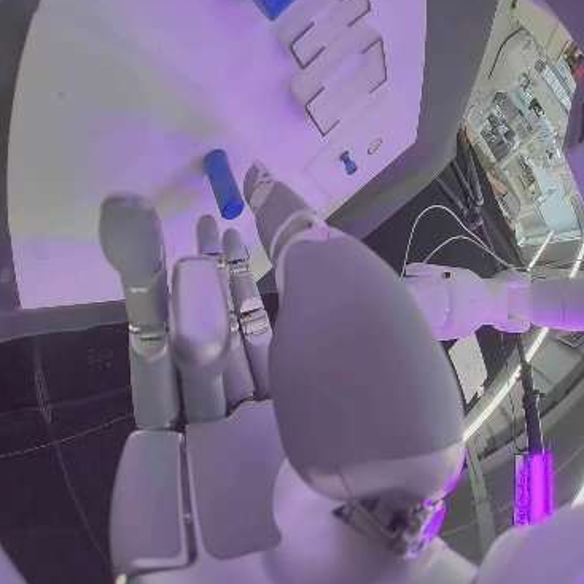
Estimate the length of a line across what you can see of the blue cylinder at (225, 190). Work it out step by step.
Actual span ≈ 4.4 cm
Endpoints: (212, 152), (235, 217)
Span in pixels = sqrt((235 - 212)^2 + (217 - 152)^2) = 69 px
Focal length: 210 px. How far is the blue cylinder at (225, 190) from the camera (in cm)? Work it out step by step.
Depth = focal length * actual span / span in pixels = 210 * 4.4 / 69 = 13.4 cm
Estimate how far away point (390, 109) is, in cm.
20.2
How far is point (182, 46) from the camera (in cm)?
7.7
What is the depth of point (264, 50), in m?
0.101
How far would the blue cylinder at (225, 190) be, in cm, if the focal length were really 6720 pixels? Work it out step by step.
Depth = focal length * actual span / span in pixels = 6720 * 4.4 / 69 = 428.5 cm
